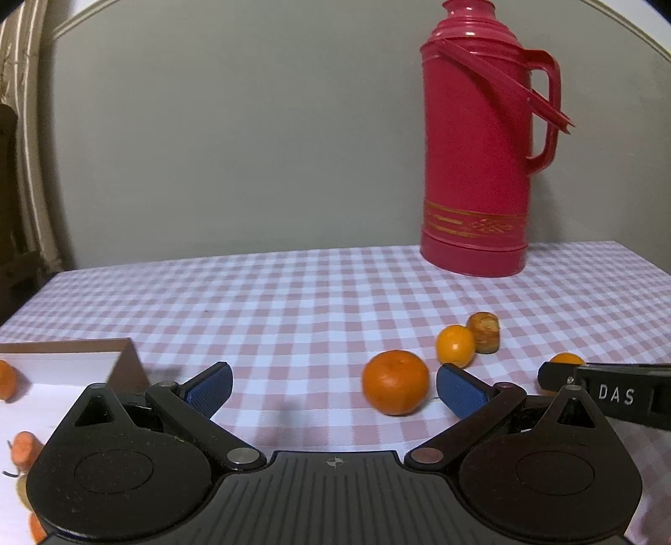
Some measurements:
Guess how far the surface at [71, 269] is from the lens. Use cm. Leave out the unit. 50.7
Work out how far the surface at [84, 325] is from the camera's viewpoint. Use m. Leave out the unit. 0.283
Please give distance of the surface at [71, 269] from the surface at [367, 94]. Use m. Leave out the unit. 0.678
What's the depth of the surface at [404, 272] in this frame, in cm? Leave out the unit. 37.2
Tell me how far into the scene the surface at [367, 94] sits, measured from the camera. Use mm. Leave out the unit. 389
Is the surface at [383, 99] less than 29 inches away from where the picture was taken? yep
